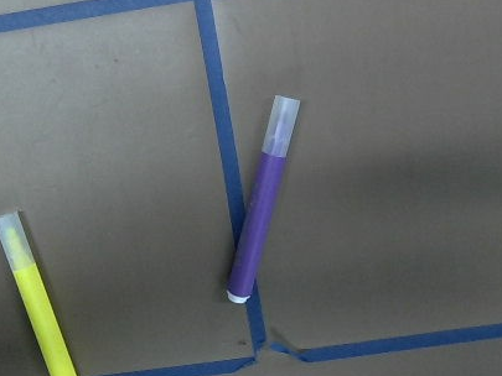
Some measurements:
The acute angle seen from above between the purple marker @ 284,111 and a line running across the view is 76°.
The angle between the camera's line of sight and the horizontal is 78°.
